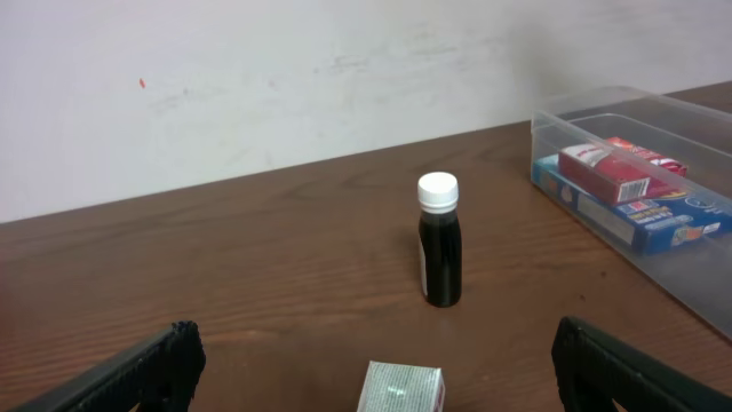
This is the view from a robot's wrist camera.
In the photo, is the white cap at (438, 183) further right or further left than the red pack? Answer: left
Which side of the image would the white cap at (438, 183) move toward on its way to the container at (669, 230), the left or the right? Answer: right
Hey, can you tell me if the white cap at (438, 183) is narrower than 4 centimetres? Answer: yes
